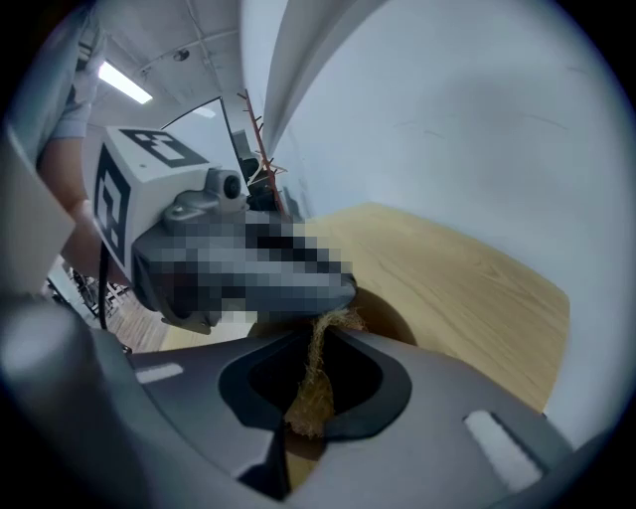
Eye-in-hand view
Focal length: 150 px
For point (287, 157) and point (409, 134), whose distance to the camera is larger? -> point (287, 157)
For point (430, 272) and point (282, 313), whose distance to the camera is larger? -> point (430, 272)
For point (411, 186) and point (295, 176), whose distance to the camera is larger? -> point (295, 176)
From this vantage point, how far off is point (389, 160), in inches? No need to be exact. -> 14
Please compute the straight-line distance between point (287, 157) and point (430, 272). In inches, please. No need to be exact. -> 64
